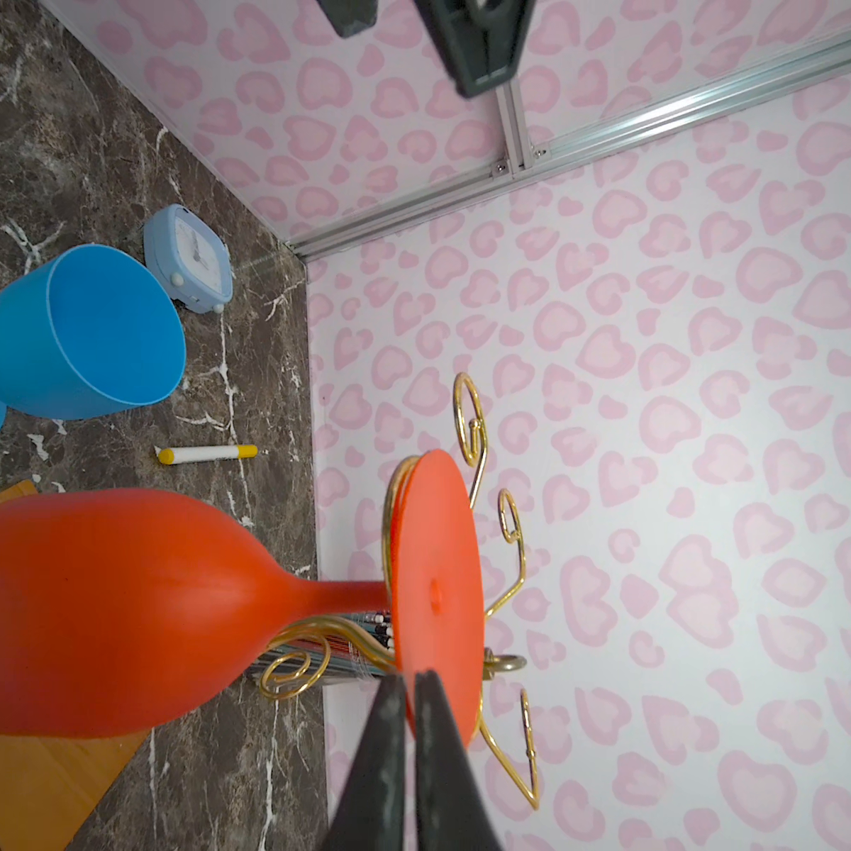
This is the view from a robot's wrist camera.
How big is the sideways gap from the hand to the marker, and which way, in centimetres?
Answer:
22.3 to the left
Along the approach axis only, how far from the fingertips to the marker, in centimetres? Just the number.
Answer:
36.0
